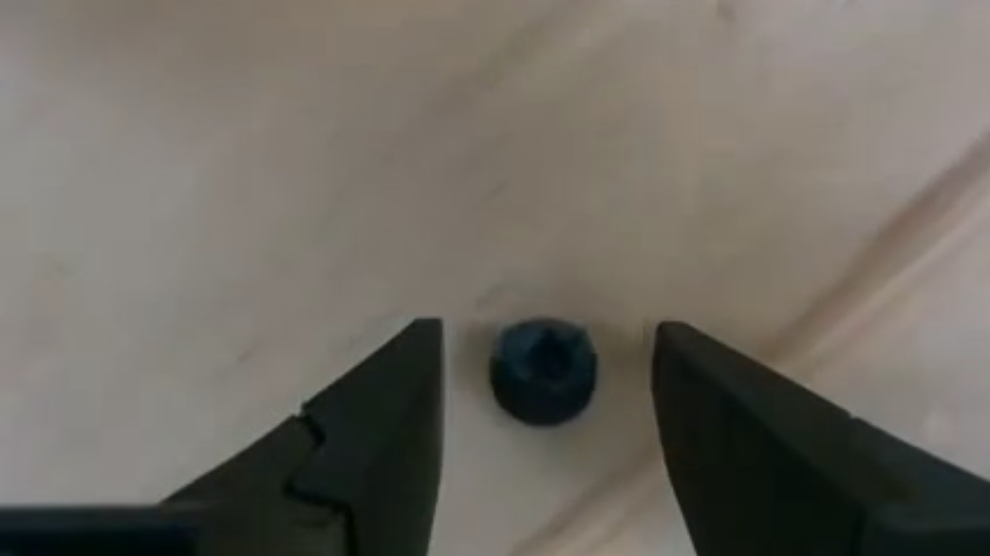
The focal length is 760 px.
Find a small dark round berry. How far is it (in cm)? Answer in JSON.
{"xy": [546, 364], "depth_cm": 11.9}
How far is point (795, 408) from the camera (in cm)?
7.6
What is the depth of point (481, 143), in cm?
13.3
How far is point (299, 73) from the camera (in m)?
0.131
